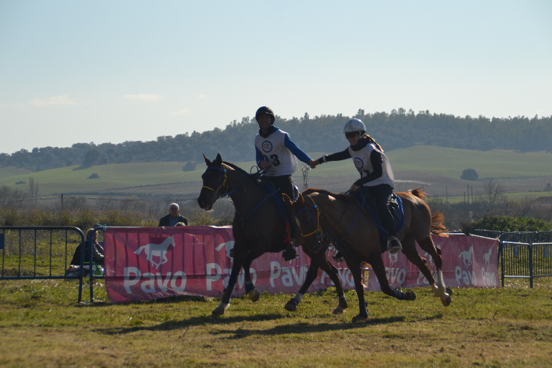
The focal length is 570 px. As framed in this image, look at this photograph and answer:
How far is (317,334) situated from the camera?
7285mm

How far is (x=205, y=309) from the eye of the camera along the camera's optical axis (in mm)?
9414

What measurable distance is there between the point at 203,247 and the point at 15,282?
3.91m

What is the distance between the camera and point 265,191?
9.42m

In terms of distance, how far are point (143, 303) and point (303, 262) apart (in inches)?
147

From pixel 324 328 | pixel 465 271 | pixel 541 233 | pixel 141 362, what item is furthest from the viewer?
pixel 541 233

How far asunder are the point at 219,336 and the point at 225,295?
199 cm

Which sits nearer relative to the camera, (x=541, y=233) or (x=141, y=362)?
(x=141, y=362)

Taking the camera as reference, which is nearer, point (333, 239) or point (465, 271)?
point (333, 239)

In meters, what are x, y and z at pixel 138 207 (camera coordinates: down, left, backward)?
(1.70, 10.00, -41.28)

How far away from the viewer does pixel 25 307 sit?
8.91 meters

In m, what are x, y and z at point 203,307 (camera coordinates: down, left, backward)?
(2.11, 1.23, -9.70)

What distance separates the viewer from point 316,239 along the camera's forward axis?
27.1 feet

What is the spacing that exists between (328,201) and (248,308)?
8.09ft

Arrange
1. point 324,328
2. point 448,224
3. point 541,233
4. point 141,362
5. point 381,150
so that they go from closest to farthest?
point 141,362
point 324,328
point 381,150
point 541,233
point 448,224

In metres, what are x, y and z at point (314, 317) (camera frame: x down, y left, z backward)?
(2.07, -0.60, -8.79)

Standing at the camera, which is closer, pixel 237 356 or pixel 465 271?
pixel 237 356

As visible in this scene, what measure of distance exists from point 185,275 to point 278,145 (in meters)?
3.14

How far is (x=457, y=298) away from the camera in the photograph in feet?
37.6

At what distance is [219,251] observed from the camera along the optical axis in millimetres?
11172

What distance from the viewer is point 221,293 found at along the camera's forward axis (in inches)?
432

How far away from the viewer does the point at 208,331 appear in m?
7.39

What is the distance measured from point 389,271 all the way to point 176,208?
17.1 feet
